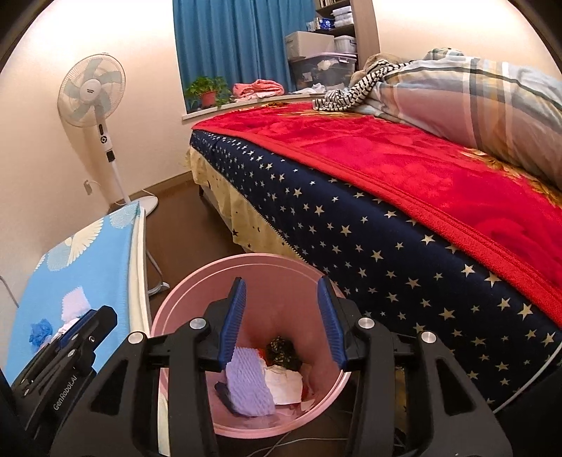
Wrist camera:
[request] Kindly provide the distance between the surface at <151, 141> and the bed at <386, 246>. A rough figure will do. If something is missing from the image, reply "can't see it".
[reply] 62 inches
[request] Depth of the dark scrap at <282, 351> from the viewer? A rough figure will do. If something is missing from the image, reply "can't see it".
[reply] 16 inches
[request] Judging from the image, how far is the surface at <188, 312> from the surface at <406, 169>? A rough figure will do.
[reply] 13 inches
